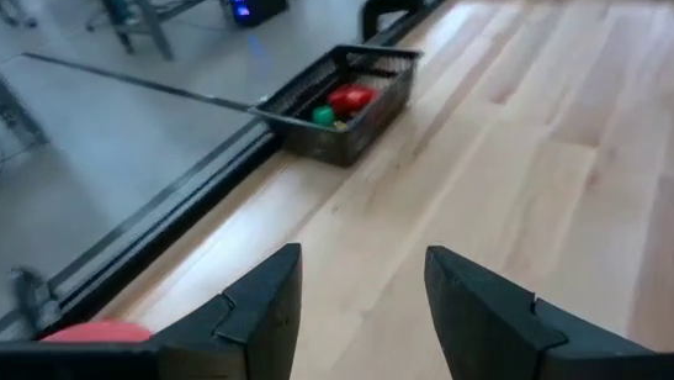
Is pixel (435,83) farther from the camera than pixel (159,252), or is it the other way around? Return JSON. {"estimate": "pixel (435,83)"}
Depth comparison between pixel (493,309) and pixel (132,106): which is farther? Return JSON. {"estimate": "pixel (132,106)"}
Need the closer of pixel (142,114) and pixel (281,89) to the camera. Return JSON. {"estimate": "pixel (281,89)"}
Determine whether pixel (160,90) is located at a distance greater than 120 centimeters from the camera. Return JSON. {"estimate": true}
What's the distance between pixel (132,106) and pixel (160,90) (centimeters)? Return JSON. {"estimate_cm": 23.6}
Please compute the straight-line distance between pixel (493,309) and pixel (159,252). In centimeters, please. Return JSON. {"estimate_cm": 32.4}
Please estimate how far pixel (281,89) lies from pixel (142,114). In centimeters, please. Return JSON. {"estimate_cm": 258.0}
